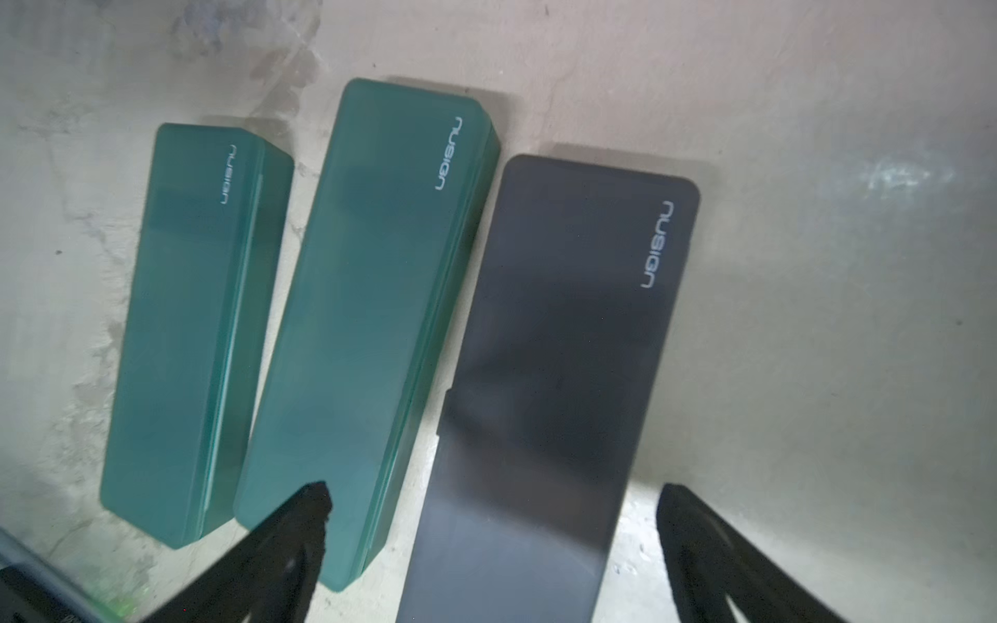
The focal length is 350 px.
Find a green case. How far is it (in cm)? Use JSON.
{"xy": [219, 178], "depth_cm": 17.4}
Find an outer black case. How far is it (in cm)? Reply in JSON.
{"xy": [541, 420], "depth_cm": 12.7}
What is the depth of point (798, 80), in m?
0.129
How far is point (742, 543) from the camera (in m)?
0.073
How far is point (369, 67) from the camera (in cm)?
18.4
